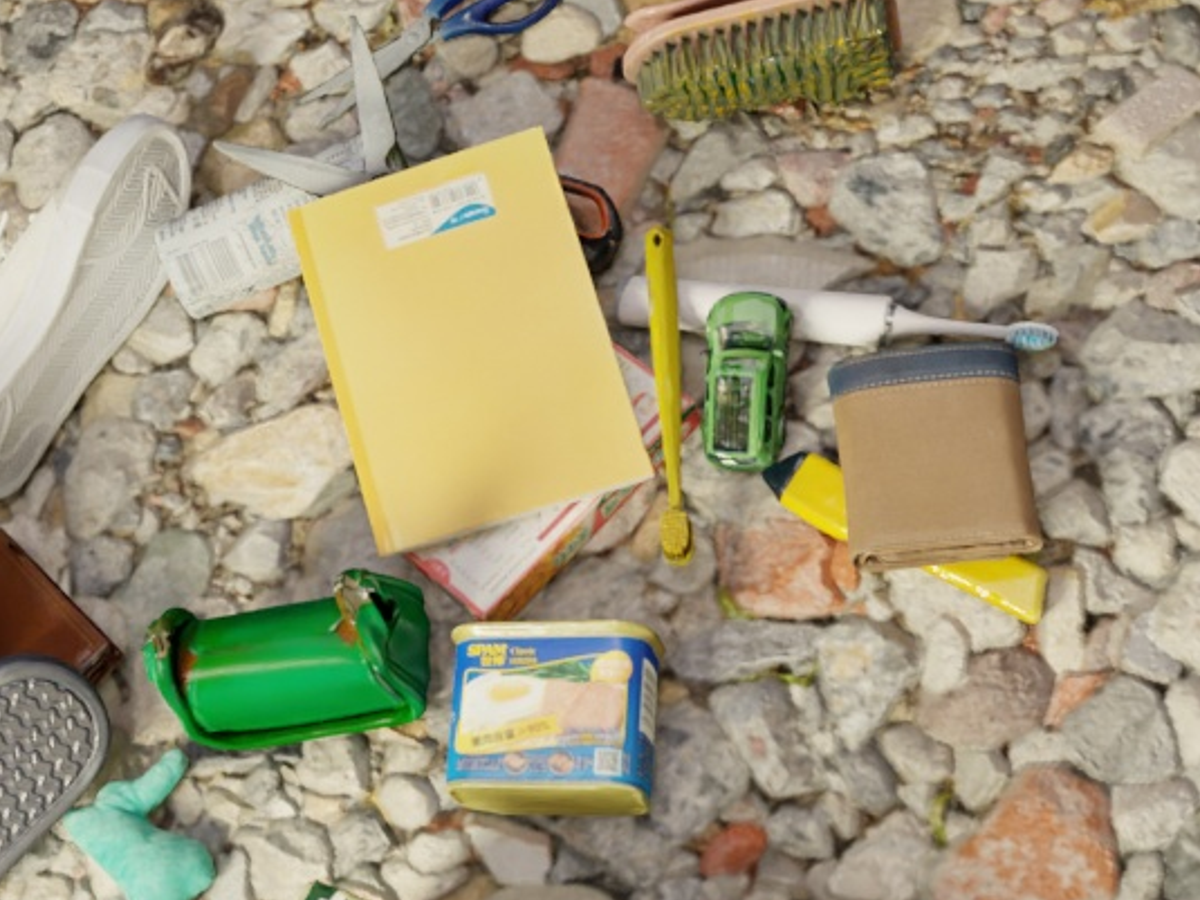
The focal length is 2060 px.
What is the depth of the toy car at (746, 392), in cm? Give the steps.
Edges: (750, 290), (738, 472)
Physical size ~ 9.2 cm
Size in the image = sqrt((750 - 738)**2 + (472 - 290)**2) = 182 px
Depth = focal length * physical size / size in the image = 2060 * 9.2 / 182 = 104.1 cm
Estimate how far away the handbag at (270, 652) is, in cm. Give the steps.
Edges: (146, 672), (430, 621)
Physical size ~ 14.4 cm
Size in the image = sqrt((430 - 146)**2 + (672 - 621)**2) = 289 px
Depth = focal length * physical size / size in the image = 2060 * 14.4 / 289 = 102.6 cm
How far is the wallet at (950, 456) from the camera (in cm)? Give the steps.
Edges: (921, 346), (946, 564)
Physical size ~ 10.5 cm
Size in the image = sqrt((946 - 921)**2 + (564 - 346)**2) = 219 px
Depth = focal length * physical size / size in the image = 2060 * 10.5 / 219 = 98.8 cm
